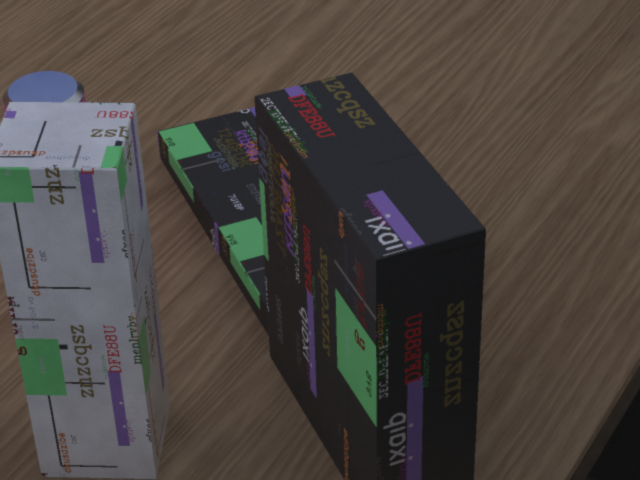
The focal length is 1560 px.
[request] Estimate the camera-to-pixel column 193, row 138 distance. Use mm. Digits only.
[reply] 1159
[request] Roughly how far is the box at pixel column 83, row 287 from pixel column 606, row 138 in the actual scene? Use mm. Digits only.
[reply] 509
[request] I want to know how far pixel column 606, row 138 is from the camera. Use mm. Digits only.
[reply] 1190
